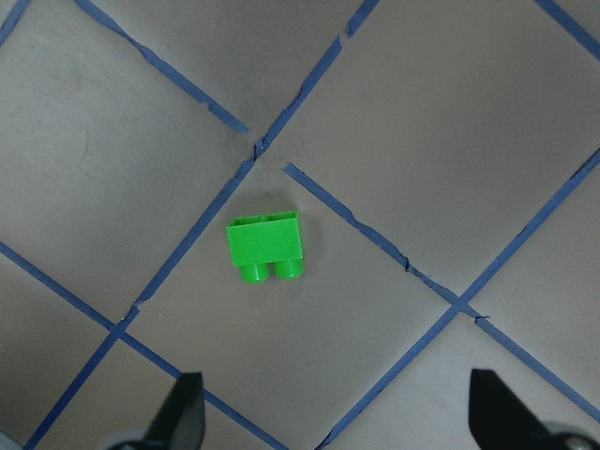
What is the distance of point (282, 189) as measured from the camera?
39.9 cm

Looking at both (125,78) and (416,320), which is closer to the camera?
(125,78)

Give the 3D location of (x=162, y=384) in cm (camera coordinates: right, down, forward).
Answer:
(-14.4, 16.6, 45.2)

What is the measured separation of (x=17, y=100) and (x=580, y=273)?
0.54 metres

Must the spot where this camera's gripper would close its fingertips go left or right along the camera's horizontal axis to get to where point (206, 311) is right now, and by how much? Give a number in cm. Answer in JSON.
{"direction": "left", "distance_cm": 10.6}

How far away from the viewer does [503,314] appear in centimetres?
41.3

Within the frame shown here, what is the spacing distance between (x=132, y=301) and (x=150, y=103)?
7.56 inches

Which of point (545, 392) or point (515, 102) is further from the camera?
point (545, 392)

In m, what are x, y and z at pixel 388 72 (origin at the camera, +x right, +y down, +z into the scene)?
(0.074, -0.130, 0.371)

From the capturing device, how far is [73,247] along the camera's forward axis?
1.389 feet

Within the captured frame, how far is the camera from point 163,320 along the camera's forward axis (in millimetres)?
435

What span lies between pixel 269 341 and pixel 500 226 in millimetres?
244

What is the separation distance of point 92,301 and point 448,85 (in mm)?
392

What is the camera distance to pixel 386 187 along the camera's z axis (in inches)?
15.48

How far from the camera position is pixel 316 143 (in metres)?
0.39

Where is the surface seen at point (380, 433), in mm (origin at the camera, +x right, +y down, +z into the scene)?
(81, 215, 449)

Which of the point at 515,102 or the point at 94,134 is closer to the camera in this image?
the point at 515,102

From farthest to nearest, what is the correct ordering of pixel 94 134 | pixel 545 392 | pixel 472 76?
pixel 545 392, pixel 94 134, pixel 472 76

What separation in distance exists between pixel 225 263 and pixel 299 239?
0.09 meters

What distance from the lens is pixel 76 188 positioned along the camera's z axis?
41.0 centimetres

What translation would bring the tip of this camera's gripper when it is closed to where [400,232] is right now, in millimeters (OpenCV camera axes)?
(79, -50, 242)

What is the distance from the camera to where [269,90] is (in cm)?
38.0

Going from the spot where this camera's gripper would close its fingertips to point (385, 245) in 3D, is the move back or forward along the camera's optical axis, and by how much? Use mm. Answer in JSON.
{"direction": "forward", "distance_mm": 245}

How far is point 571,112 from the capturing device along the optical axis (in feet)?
1.22

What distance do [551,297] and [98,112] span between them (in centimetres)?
45.0

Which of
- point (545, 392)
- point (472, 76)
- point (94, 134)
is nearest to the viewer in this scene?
point (472, 76)

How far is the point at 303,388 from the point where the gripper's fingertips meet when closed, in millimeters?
303
